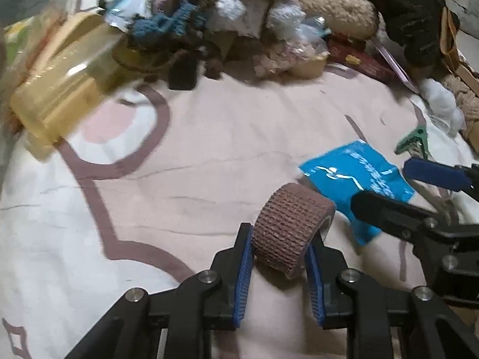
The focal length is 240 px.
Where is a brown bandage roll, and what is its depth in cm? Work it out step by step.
Location: (295, 212)
Edge pixels: (268, 264), (312, 190)
Size in the image = √((312 − 268)² + (264 − 190)²) = 86 px
Physical size ≈ 4.1 cm
Depth = focal length × physical size / size in the image = 240 × 4.1 / 86 = 11.4 cm
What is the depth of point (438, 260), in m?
0.074
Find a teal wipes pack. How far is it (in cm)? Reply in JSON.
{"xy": [352, 167], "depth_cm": 15.4}
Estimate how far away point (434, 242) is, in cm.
8.5
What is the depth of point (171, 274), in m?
0.111
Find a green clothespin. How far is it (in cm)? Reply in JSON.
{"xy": [416, 139], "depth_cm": 20.5}
